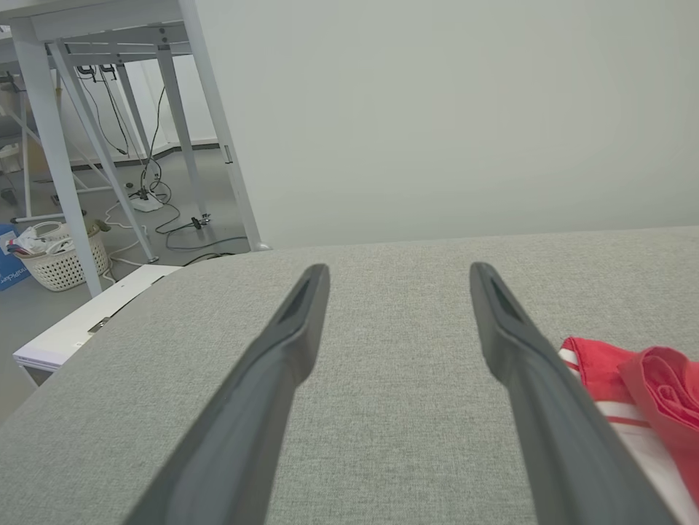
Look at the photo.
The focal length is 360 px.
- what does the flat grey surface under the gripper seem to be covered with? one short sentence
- it looks like it's covered in a woven grey fabric.
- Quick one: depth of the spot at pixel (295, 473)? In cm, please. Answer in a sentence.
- I'd estimate 22.4cm.
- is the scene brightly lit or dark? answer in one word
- bright
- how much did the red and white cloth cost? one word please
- unknown
